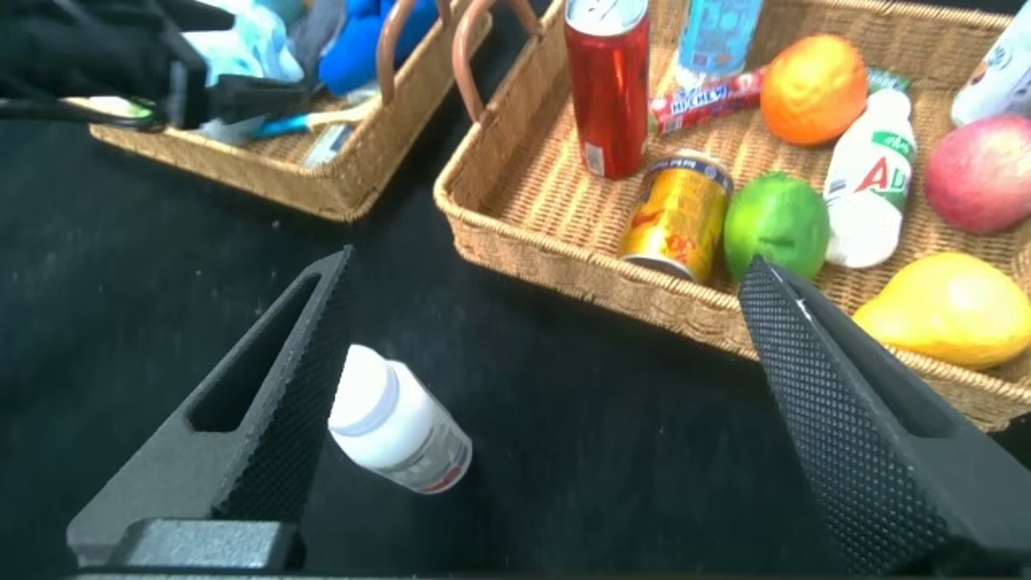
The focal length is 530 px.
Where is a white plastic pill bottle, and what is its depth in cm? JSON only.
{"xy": [398, 427], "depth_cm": 25.7}
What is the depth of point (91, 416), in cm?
42.5
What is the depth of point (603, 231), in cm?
42.3
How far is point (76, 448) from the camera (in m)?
0.413
